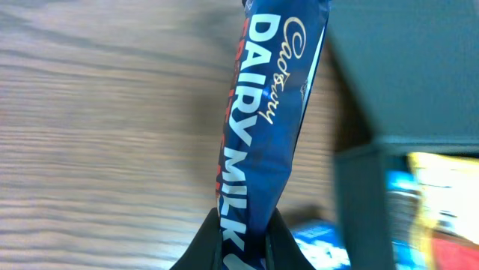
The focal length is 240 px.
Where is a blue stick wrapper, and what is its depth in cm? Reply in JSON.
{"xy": [281, 40], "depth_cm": 7.2}
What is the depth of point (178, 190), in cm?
21.3
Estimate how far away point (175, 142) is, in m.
0.221
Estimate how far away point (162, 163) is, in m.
0.217
